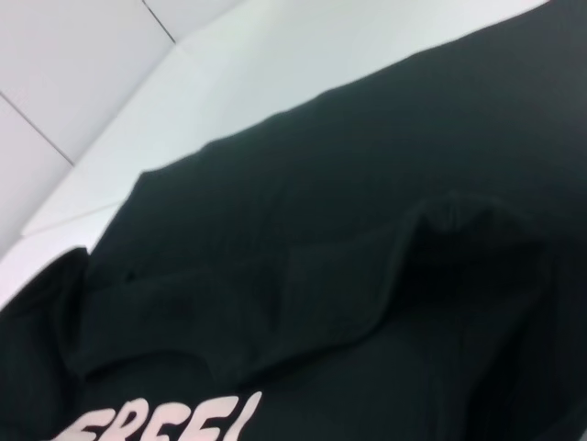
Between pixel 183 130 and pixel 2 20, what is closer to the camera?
pixel 183 130

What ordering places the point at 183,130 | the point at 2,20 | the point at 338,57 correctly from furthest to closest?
the point at 2,20
the point at 183,130
the point at 338,57

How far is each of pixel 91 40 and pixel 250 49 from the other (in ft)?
1.249

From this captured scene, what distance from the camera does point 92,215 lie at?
2.410 feet

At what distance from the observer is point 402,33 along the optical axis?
0.555 m

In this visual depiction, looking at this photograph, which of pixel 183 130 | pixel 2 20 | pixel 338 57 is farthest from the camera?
pixel 2 20

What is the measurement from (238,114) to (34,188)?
0.459 meters

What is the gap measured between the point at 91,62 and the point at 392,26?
0.672 meters

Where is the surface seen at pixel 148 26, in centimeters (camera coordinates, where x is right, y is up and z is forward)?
(-30.9, 40.3, 115.2)

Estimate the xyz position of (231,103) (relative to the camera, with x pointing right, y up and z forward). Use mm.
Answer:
(-87, 154, 722)

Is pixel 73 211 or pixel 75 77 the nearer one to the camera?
pixel 73 211

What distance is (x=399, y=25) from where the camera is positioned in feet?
1.886

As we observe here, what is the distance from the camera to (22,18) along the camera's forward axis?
94.9 centimetres

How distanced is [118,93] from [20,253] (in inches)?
15.94

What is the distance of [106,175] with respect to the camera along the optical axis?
2.728ft

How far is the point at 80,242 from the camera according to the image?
0.685 meters

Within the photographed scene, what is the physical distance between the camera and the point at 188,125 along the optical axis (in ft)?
2.503

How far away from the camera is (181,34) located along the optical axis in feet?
3.871

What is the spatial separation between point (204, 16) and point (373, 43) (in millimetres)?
657

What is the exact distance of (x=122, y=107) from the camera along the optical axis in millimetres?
1088

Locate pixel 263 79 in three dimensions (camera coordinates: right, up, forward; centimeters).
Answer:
(-4.5, 18.3, 71.2)

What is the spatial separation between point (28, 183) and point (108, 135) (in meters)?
0.158

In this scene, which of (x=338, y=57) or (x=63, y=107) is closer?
(x=338, y=57)
